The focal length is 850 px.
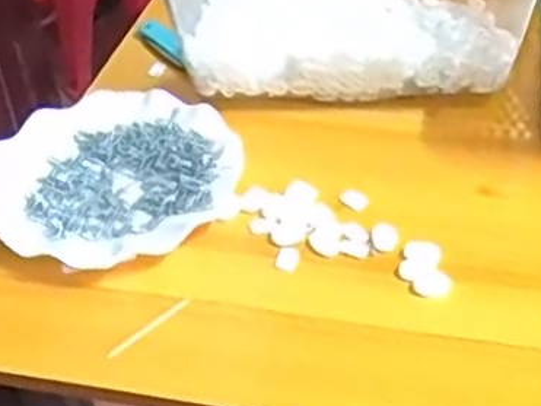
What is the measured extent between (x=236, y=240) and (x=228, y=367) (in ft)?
0.334

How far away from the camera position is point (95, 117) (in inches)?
26.55

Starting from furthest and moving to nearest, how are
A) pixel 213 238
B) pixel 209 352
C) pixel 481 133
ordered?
pixel 481 133, pixel 213 238, pixel 209 352

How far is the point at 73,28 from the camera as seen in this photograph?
1.473 m

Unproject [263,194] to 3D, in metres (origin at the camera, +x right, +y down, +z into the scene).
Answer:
(-0.005, -0.006, 0.608)

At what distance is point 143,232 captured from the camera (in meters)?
0.589

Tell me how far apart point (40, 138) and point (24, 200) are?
6.8 centimetres

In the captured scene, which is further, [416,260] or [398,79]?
[398,79]

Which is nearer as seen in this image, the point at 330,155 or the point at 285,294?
the point at 285,294

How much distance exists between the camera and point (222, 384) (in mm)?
508

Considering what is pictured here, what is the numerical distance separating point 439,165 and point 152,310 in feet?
0.799

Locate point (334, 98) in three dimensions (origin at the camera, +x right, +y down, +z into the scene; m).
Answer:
(0.053, -0.086, 0.700)

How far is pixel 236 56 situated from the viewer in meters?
0.696

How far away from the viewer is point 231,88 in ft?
2.257

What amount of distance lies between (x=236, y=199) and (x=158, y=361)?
0.137 meters

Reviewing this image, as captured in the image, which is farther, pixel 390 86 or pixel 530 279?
pixel 390 86

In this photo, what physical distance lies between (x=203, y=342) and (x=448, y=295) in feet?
0.517

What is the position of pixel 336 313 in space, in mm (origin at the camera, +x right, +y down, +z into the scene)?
(42, 70, 538)

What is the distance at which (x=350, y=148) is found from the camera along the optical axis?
650 mm

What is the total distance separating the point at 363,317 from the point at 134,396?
0.147 metres

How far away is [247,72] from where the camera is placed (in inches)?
27.02

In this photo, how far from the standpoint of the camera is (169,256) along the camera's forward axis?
0.579m

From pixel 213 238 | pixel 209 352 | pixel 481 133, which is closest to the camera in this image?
pixel 209 352
